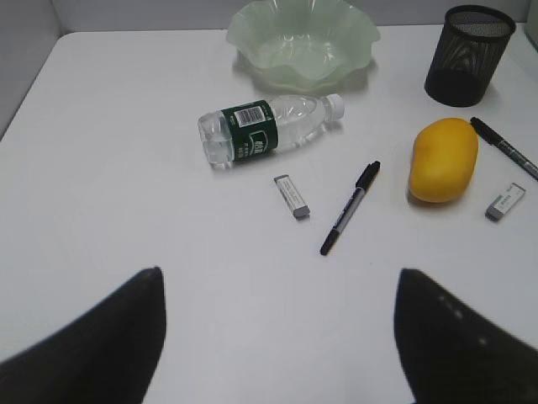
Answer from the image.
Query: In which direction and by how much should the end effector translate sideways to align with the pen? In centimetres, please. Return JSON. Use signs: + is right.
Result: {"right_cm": 8.0}
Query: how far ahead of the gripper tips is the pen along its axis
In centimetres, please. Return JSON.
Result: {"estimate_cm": 29.3}
